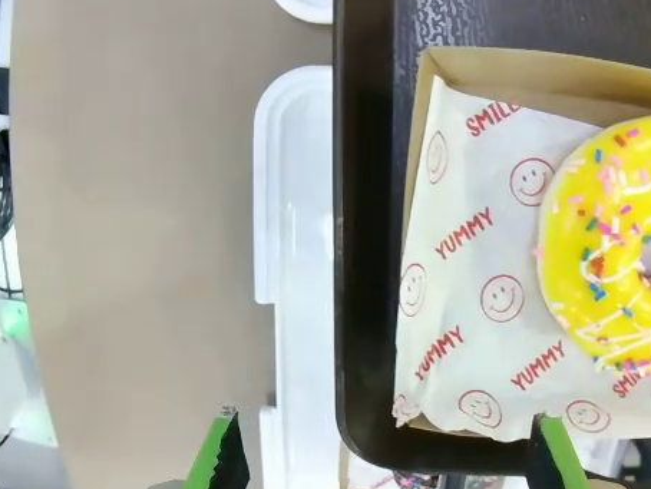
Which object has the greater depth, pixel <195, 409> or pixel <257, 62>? Pixel <195, 409>
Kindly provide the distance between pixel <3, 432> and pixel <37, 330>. 0.277 meters
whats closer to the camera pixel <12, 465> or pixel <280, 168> Pixel <280, 168>
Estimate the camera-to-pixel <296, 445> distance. 0.454 meters
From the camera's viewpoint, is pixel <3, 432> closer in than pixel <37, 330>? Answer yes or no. No
